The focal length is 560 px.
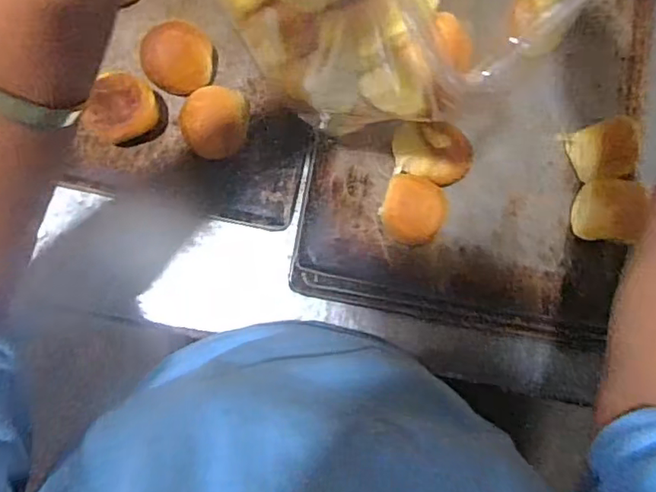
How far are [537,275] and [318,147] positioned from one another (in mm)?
243

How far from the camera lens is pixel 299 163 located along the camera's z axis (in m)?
0.514

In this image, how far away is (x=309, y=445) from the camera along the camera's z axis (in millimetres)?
275

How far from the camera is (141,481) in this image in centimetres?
23.4

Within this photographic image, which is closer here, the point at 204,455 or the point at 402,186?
the point at 204,455

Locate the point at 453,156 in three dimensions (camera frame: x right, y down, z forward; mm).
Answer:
(112, -81, 497)

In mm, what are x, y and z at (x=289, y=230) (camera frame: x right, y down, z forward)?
(-35, -14, 506)

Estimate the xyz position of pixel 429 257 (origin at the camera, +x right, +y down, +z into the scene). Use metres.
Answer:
(0.094, 0.010, 0.512)

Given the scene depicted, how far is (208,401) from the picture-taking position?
291 mm

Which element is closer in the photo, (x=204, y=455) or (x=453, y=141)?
(x=204, y=455)

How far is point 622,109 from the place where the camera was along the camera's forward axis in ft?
1.876

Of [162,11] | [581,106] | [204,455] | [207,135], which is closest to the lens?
[204,455]

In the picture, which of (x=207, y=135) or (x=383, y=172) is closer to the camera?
(x=207, y=135)

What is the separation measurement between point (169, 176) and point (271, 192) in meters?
0.093

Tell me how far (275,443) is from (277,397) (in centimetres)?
3.8

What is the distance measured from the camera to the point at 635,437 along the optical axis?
304 millimetres

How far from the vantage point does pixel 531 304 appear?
1.763ft

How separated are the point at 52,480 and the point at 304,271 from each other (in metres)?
0.289

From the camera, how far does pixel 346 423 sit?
299mm

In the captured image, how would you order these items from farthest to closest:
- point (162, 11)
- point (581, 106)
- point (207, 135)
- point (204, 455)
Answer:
point (581, 106) > point (162, 11) > point (207, 135) > point (204, 455)

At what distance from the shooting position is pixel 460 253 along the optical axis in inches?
20.35

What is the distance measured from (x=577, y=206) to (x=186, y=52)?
1.281 feet

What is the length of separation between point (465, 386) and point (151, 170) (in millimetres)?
353
